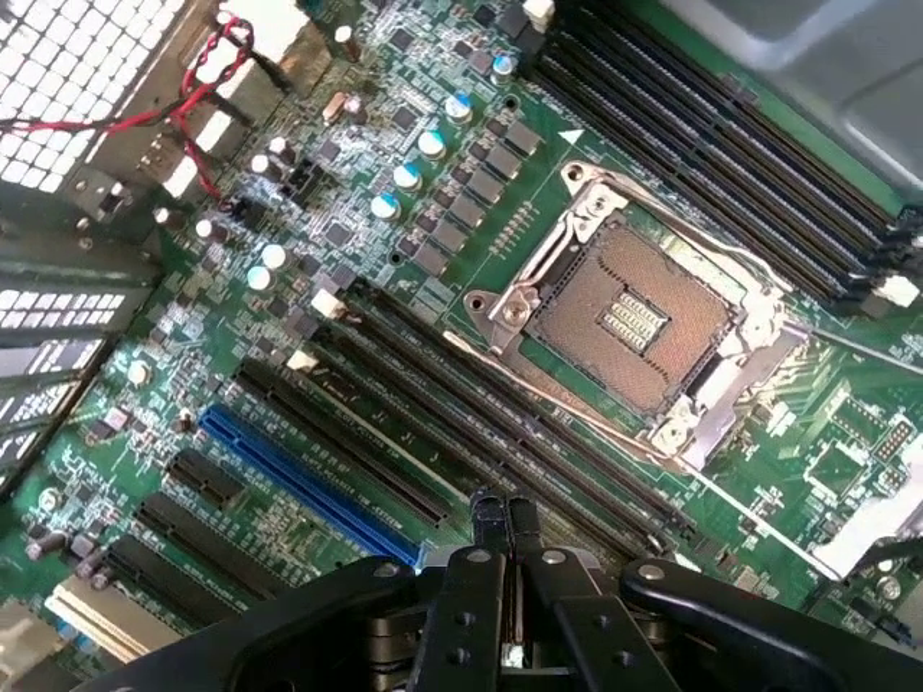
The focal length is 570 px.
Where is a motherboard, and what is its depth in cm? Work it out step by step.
Location: (472, 270)
Opposite edges: (119, 344), (911, 302)
Size in pixels = sqrt((911 - 119)**2 + (344 - 302)**2) = 793 px
True size ~ 26.8 cm
Distance from the camera = focal length * true size / size in pixels = 570 * 26.8 / 793 = 19.3 cm
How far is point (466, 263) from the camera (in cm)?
19.8
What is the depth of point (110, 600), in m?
0.199
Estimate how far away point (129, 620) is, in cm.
19.9
